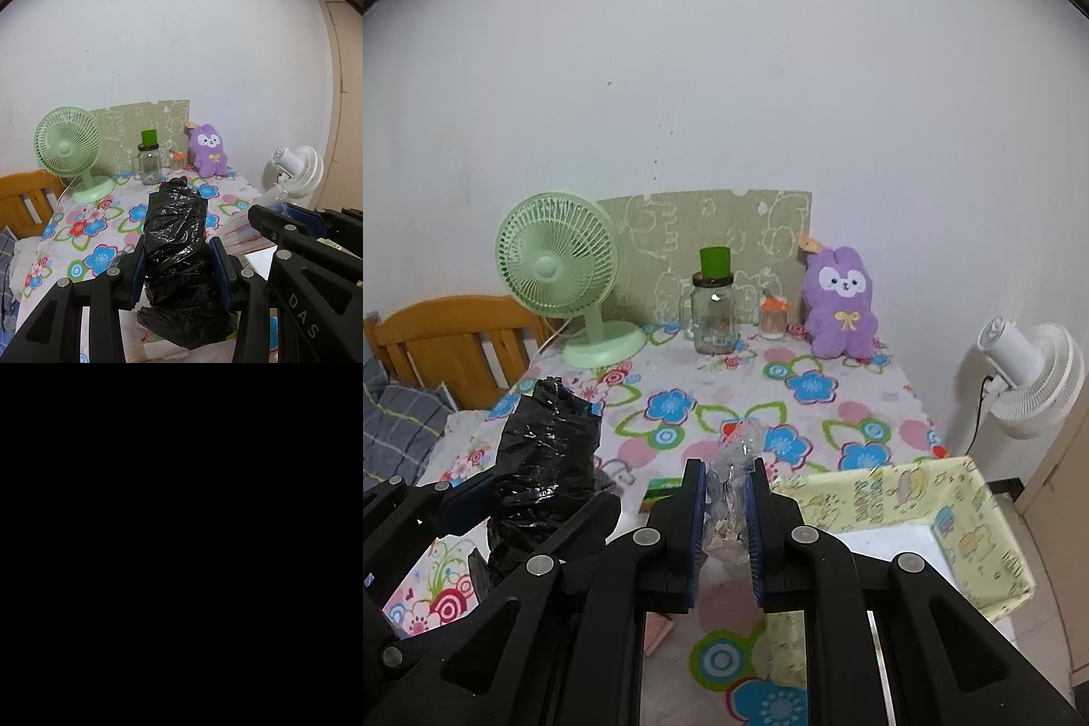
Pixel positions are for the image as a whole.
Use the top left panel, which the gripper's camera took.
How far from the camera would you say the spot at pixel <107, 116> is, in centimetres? The spot at pixel <107, 116> sits about 58.2cm away.
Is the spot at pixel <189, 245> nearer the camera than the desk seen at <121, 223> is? yes
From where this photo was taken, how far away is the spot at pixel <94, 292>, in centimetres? The depth is 5.3cm.
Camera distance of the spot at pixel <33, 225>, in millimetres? 640mm from the camera.
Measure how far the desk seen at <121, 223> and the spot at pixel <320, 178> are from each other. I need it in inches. I get 32.8in.
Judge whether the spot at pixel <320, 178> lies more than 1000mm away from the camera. no
